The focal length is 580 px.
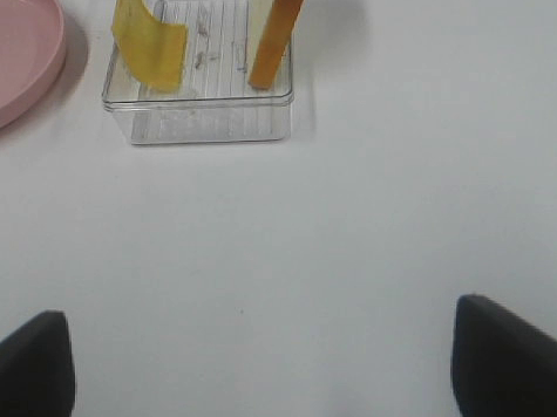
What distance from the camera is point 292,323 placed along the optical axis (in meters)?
0.357

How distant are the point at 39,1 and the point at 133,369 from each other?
350 mm

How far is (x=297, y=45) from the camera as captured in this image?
1.630ft

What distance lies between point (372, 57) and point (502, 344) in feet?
1.350

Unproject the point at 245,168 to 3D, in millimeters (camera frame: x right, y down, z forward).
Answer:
(-24, -30, 425)

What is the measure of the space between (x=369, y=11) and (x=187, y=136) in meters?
0.208

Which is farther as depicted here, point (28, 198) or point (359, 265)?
point (28, 198)

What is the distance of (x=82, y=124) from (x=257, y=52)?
0.489 feet

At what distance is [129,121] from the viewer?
1.373 feet

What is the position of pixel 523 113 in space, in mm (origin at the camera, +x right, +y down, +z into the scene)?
(181, -71, 444)

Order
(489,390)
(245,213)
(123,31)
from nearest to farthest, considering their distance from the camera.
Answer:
(489,390) < (245,213) < (123,31)

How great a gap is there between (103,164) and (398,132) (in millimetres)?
220

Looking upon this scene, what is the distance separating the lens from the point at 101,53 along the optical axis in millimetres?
501

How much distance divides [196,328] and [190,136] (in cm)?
14.9

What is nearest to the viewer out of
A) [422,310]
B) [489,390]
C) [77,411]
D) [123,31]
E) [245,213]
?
[489,390]

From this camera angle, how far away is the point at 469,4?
51.6 centimetres

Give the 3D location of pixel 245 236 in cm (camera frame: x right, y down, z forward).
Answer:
(-2.2, 1.8, 39.3)

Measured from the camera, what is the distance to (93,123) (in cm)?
45.5

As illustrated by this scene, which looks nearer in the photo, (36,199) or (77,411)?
(77,411)

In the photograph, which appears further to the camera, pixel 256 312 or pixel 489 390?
pixel 256 312

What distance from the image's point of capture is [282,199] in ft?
1.339

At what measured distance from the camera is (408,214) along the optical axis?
39.7 cm

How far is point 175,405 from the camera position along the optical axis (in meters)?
0.334
